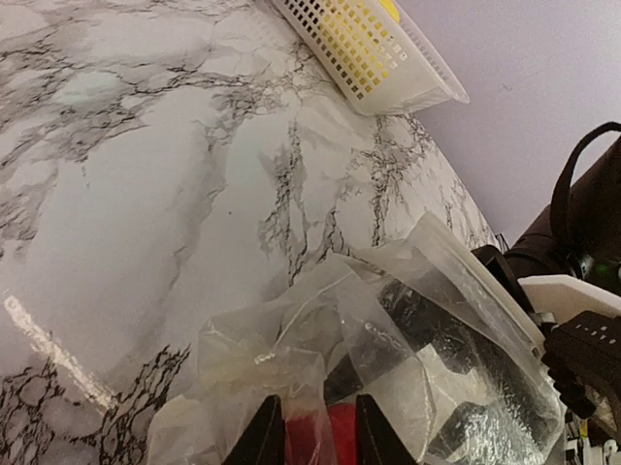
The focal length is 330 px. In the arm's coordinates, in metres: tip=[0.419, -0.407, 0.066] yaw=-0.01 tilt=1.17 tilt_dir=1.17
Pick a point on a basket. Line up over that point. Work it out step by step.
Basket: pixel (384, 65)
Where the gripper would land: (245, 412)
Gap right in the image ≈ 0.078 m
Gap up in the image ≈ 0.297 m
Image right, in the arm's axes = (cos(yaw), sin(yaw)) = (cos(-0.01), sin(-0.01)) = (1.000, -0.010)
Image up, in the arm's axes = (-sin(yaw), cos(yaw)) = (0.010, 1.000)
Move = gap right · image right + gap up · image up = 0.078 · (1.000, -0.010) + 0.297 · (0.010, 1.000) = (0.081, 0.296) m
Goal = tip + move = (0.419, -0.407) + (0.081, 0.296) = (0.500, -0.111) m
Length of the move = √(0.081² + 0.296²) = 0.307 m
Lined up before the move (within 0.02 m)? 0.307 ≥ 0.02, so no
